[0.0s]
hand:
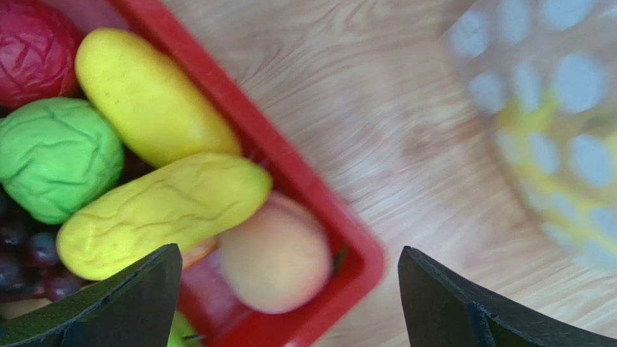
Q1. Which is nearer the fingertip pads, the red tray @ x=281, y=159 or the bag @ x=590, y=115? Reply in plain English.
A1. That would be the red tray.

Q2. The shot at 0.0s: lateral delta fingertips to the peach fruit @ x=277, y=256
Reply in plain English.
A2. 0.3 inches to the left to line up with the peach fruit @ x=277, y=256.

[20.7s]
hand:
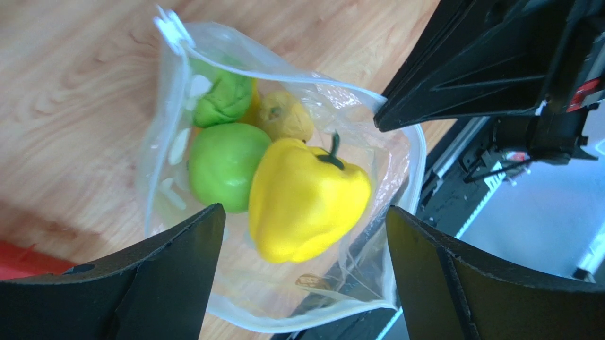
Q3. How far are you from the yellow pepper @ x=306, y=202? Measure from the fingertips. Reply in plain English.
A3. roughly 1.3 inches

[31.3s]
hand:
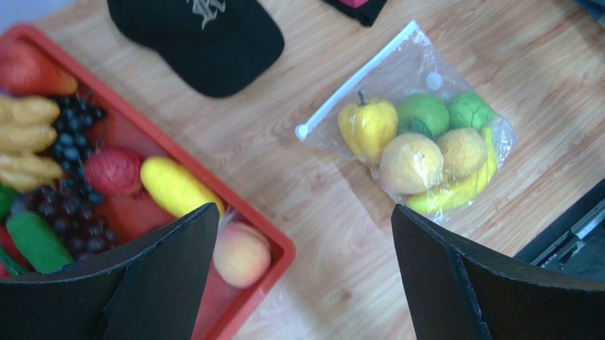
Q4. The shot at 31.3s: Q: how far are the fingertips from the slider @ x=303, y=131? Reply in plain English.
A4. I estimate 12.9 inches.

